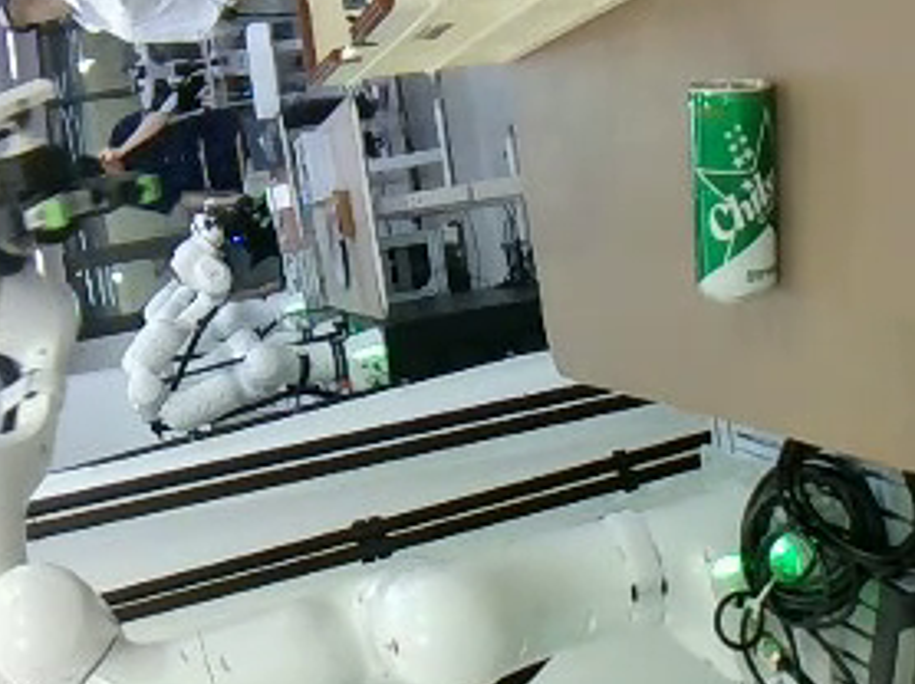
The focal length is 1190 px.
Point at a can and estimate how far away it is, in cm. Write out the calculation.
Pixel: (729, 110)
Endpoints: (730, 80), (739, 300)
Size in the image = sqrt((739 - 730)**2 + (300 - 80)**2) = 220 px
Real size ~ 13.8 cm
Depth = focal length * real size / size in the image = 1190 * 13.8 / 220 = 74.6 cm
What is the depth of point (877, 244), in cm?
63.9
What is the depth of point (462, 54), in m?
1.008
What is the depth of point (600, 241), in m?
1.026
